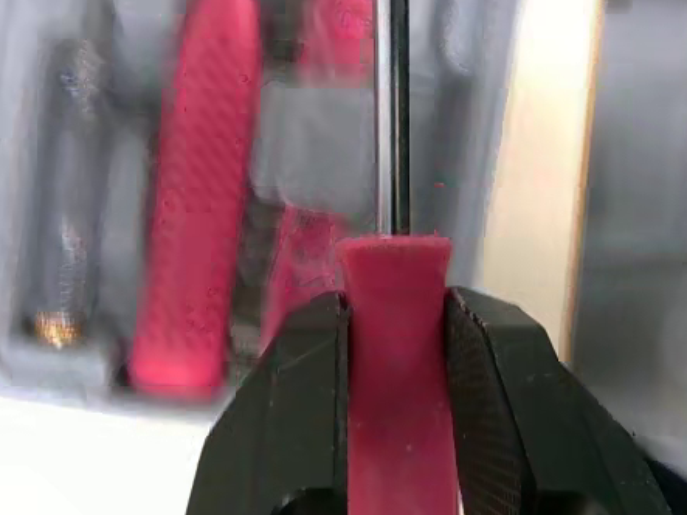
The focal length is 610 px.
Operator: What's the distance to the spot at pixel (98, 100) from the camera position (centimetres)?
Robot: 14.7 centimeters
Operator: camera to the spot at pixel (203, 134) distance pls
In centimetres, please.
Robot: 14.2 centimeters
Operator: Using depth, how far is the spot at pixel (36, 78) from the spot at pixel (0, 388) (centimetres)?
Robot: 7.3 centimeters
